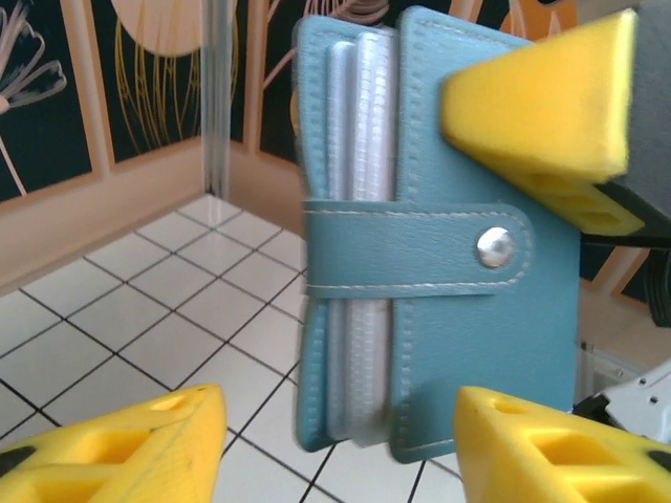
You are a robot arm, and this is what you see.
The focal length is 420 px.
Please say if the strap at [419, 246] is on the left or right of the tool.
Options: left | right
right
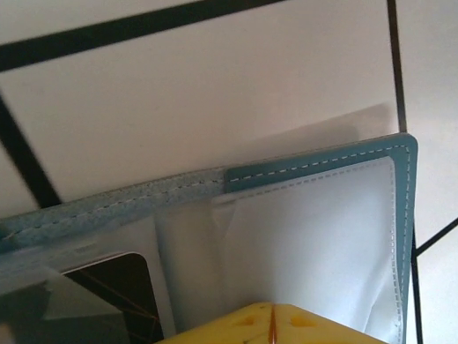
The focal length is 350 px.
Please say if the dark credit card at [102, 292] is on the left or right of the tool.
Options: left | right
left
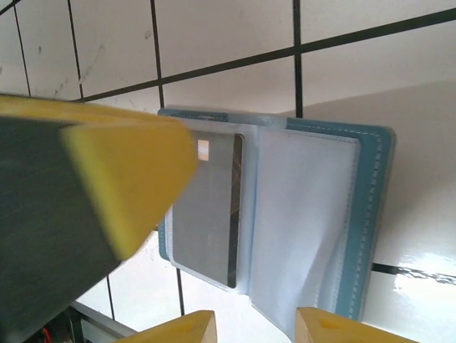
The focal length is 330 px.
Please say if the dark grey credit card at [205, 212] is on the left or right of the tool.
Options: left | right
left
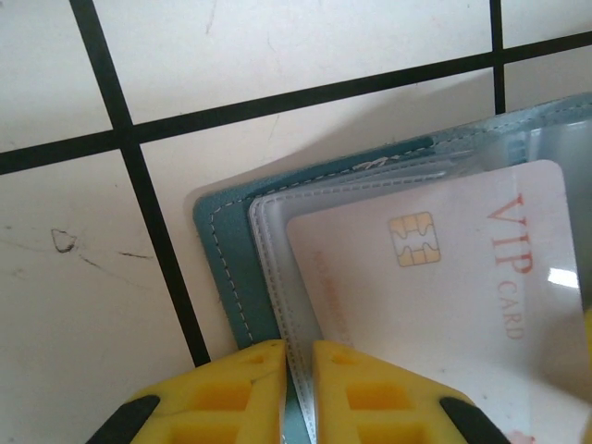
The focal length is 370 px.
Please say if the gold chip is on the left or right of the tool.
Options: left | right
right
